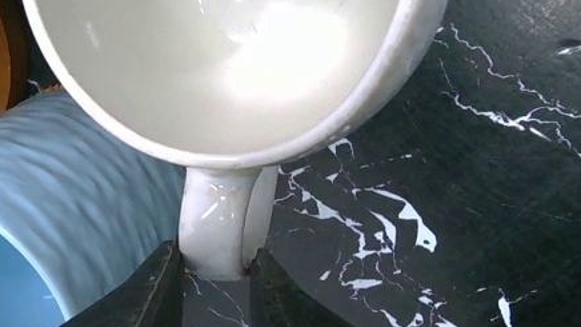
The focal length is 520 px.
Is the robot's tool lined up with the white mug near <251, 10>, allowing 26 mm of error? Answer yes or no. No.
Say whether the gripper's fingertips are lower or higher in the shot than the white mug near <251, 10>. Lower.
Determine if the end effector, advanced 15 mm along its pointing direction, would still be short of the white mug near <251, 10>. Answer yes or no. Yes.
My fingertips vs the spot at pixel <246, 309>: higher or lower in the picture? Higher.
